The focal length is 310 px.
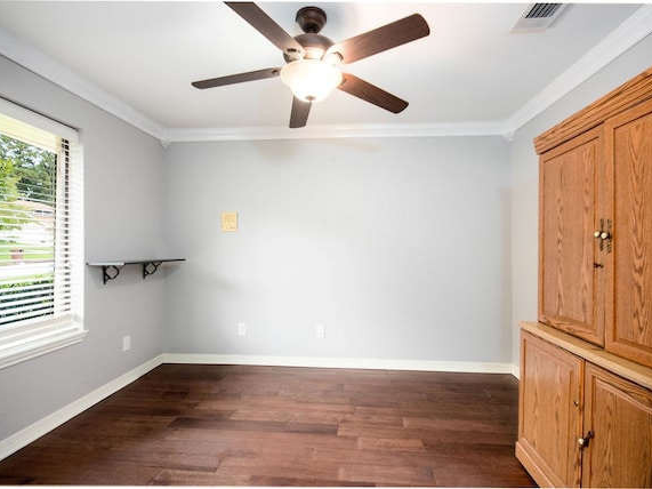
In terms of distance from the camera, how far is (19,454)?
179cm

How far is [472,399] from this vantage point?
8.07ft

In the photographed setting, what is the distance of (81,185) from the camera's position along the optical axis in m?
2.28

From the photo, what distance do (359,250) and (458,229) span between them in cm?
97

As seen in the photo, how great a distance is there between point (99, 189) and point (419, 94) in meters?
2.57

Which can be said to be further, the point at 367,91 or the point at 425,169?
the point at 425,169

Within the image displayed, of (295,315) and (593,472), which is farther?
(295,315)

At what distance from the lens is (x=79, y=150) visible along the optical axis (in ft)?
7.52

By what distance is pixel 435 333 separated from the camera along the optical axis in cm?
300

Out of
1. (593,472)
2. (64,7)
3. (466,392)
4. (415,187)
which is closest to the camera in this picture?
(593,472)

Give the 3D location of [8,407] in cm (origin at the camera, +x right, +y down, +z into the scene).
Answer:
(-181, 93, 178)

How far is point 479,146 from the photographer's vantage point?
9.77 feet

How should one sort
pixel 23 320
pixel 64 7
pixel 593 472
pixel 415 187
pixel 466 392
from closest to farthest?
1. pixel 593 472
2. pixel 64 7
3. pixel 23 320
4. pixel 466 392
5. pixel 415 187

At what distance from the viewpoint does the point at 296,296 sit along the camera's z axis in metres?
3.11

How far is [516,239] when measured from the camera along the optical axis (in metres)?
2.86

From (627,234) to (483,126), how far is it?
2.09 metres

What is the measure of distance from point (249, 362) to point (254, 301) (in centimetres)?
62

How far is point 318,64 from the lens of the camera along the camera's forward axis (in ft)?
4.73

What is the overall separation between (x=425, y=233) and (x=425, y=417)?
1.58 m

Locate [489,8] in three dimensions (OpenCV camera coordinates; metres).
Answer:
(0.81, -1.18, 1.55)

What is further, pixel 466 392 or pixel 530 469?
pixel 466 392

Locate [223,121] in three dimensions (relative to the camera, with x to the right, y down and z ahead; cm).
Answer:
(-97, -116, 295)

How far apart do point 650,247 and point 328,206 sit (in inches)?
91.2
